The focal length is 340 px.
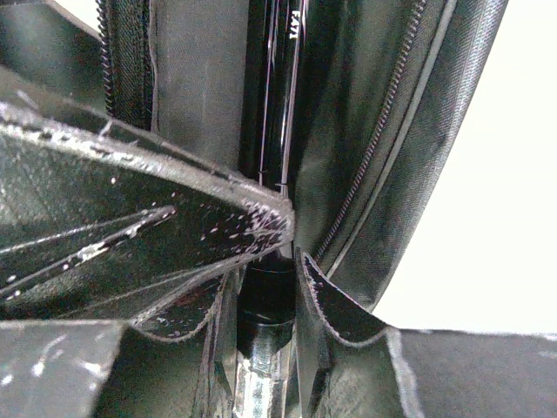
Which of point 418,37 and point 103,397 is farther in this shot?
point 418,37

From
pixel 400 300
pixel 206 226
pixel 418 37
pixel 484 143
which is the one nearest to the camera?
pixel 206 226

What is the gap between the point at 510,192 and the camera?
18.4 cm

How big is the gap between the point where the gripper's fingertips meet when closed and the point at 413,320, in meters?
0.119

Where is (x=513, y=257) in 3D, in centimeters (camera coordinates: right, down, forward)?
(13.1, 2.5, 18.9)

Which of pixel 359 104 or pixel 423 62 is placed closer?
pixel 423 62

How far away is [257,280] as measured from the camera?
12.7 centimetres

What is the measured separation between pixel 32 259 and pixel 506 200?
0.693 ft

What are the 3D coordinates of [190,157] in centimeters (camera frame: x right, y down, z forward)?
(-1.9, -1.2, 7.3)

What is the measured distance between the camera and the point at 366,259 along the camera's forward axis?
5.49 inches

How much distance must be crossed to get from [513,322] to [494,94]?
0.129m

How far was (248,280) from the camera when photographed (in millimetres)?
127

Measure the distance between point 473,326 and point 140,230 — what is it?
206mm

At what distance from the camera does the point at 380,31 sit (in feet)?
0.400

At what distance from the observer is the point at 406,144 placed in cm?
12.0

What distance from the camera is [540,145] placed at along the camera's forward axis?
6.95 inches

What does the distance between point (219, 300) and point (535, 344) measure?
7.2 cm

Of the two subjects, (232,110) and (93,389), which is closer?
(93,389)

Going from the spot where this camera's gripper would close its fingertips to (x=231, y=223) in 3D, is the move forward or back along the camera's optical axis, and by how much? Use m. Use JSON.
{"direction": "back", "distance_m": 0.065}

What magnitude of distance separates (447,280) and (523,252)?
0.139ft

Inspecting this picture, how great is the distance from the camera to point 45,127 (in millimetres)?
52

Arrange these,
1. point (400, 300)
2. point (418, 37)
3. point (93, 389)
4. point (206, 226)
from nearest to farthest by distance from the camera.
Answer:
point (93, 389), point (206, 226), point (418, 37), point (400, 300)

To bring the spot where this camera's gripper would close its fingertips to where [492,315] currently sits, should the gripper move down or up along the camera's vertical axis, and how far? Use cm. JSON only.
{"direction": "down", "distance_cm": 4.1}

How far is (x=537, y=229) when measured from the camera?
0.183m

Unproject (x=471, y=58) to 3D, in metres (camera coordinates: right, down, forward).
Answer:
(0.060, -0.048, 0.105)

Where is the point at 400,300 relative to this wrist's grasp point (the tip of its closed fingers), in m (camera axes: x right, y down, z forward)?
(0.080, 0.036, 0.064)
